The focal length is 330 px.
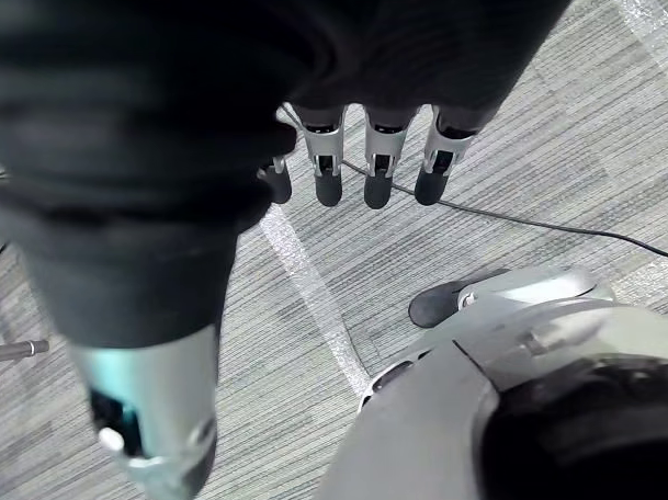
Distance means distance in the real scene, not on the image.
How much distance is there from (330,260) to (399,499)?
0.521m

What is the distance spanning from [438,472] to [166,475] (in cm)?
7.8

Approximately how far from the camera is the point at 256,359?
630 millimetres

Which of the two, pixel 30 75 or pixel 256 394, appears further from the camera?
pixel 256 394

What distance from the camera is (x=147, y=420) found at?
6.1cm

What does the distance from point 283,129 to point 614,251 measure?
0.635 meters

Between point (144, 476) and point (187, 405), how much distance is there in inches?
0.70

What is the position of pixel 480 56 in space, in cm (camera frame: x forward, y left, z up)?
(7.1, -3.0, 4.0)

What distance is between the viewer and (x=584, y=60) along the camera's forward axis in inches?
20.97

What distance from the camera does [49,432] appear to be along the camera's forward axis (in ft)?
2.539

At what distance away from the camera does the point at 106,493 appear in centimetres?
73.0

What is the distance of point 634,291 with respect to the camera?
506mm

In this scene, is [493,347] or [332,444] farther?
[332,444]

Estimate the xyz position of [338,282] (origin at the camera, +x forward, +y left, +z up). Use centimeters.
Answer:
(60.8, -0.8, -6.0)

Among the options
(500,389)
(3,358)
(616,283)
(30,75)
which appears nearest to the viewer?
(30,75)

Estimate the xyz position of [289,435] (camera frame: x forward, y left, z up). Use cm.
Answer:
(60.2, 8.4, -34.8)

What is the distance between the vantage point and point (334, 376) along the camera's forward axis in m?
0.595

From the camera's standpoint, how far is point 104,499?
0.731m

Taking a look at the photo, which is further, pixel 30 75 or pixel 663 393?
pixel 663 393

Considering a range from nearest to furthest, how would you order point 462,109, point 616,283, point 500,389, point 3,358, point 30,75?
point 30,75
point 462,109
point 500,389
point 616,283
point 3,358

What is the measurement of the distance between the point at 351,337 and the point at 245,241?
0.276 meters

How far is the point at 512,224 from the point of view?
1.807ft

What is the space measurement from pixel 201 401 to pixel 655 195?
0.685 meters
